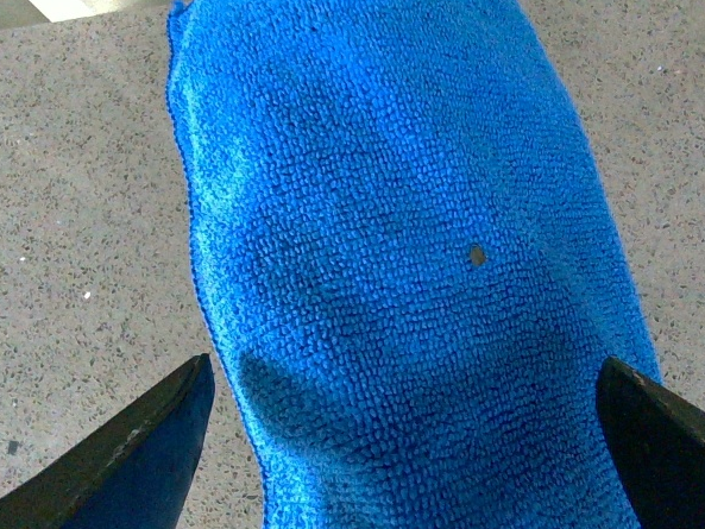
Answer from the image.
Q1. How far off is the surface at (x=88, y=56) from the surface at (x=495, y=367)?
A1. approximately 34.3 cm

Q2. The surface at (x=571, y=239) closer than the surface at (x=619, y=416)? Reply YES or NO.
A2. NO

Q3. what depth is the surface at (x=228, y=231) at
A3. approximately 10.7 cm

